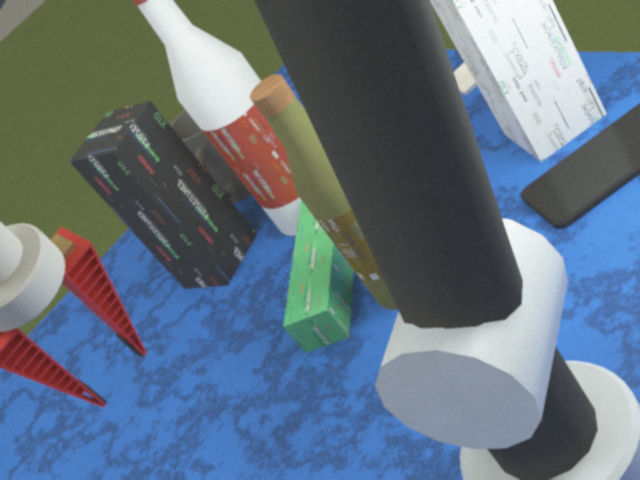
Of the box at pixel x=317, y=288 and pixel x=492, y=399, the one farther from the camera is the box at pixel x=317, y=288.
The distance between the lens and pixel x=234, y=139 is 0.956 m.
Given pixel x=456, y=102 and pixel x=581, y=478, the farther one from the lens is pixel x=581, y=478.
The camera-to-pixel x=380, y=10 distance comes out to 0.406 m.
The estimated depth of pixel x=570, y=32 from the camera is 2.330 m.
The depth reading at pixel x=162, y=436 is 0.911 m.
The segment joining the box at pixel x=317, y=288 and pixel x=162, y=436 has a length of 0.202 m.
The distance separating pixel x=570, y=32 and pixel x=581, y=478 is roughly 1.893 m.
